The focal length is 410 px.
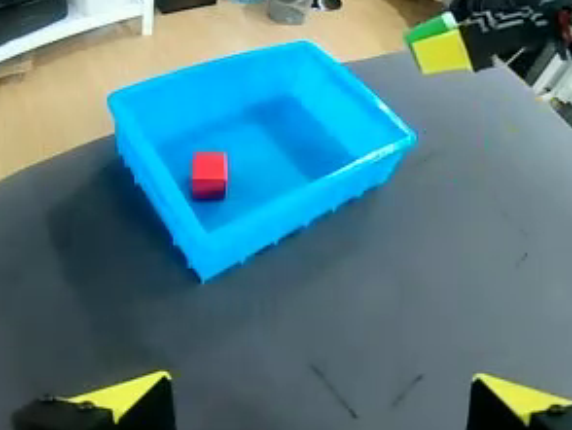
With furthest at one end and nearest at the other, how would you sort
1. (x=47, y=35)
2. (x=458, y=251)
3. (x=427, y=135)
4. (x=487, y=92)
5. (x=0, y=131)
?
(x=47, y=35) → (x=0, y=131) → (x=487, y=92) → (x=427, y=135) → (x=458, y=251)

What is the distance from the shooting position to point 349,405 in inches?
10.85

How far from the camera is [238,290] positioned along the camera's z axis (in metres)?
0.313

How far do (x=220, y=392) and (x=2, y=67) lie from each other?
1720 mm

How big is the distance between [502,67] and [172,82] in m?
0.661

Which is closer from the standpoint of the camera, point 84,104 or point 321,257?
point 321,257

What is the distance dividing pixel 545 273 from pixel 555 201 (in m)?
0.142

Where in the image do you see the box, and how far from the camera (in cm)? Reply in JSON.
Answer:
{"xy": [191, 230], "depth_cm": 25.5}

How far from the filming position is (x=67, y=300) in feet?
0.909

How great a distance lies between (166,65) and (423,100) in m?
1.334

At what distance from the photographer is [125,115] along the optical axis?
0.971ft

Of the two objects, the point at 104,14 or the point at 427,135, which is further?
the point at 104,14

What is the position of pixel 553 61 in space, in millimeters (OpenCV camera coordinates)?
(1606, -967, 1985)

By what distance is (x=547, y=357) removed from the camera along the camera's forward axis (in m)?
0.331

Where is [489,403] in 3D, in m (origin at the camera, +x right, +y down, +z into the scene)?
(0.050, 0.047, 0.085)

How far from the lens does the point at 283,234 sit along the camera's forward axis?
34.1 cm

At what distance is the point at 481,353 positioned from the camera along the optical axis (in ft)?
1.058

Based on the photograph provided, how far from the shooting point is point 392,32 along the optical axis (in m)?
2.196
